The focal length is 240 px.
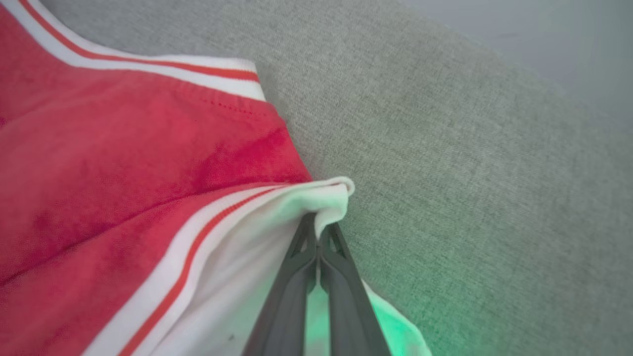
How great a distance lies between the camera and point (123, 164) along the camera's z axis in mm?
94

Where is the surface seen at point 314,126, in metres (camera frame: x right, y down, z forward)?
(0.000, -0.023, 0.108)

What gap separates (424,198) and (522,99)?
0.08m

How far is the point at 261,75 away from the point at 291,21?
0.04 m

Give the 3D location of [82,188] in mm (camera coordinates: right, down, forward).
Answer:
(-89, 4, 92)

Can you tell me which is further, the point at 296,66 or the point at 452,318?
the point at 296,66

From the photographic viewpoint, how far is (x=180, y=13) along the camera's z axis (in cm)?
12.0

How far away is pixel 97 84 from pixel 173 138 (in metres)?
0.05

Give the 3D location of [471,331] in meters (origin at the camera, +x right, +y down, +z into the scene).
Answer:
(0.061, 0.060, 0.094)

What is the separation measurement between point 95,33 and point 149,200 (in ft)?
0.31

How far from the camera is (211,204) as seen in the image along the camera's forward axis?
3.65 inches

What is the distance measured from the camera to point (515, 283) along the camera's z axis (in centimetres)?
9.8

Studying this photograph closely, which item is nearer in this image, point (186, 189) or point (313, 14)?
point (186, 189)

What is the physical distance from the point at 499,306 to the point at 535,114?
92mm

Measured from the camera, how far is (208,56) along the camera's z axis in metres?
0.11

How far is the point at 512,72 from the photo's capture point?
0.401 ft

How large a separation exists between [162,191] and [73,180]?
33mm

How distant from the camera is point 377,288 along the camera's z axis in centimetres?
9.6

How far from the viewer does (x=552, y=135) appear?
4.51 inches

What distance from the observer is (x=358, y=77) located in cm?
11.5
